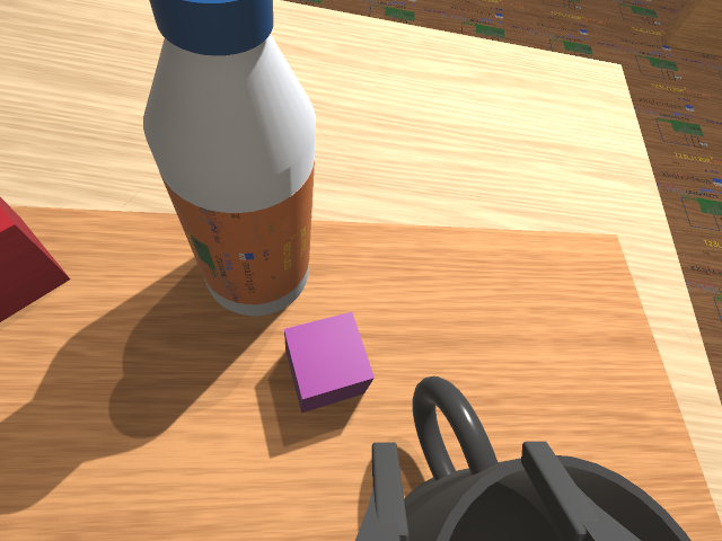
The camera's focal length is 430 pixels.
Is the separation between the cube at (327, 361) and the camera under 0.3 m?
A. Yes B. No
A
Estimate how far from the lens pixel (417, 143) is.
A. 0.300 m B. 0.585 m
A
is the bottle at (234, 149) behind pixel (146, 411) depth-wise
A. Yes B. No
B
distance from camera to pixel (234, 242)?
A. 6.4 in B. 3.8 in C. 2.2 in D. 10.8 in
A
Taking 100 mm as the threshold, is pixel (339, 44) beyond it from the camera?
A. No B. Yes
B
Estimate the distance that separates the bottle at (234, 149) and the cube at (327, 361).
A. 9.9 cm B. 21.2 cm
A
